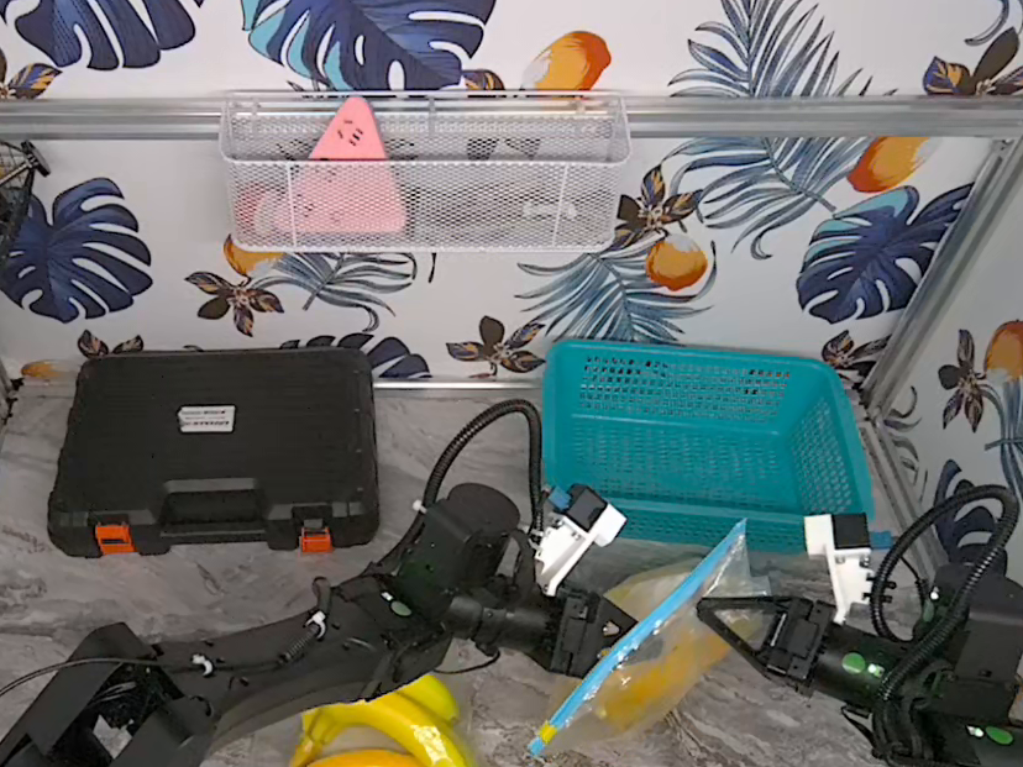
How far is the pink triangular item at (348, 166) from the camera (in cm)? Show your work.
Actual size ~ 12.8 cm
Opposite edges: (348, 99), (348, 232)
Size in pixels = 232 - 99 = 133 px
Focal length ~ 920 px
Distance from the camera = focal length * actual size / size in pixels = 920 * 12.8 / 133 = 88.5 cm
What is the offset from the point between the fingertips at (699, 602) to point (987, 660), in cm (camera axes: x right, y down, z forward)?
13.9, 2.0, -15.9
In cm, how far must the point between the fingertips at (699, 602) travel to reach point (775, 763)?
25.9
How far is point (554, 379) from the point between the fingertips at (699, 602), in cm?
43.3
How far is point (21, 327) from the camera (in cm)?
121.5
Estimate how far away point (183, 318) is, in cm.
119.7
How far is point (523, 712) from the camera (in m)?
0.952
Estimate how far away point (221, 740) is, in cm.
53.0
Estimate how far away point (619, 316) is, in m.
1.202
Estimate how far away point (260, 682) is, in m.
0.545
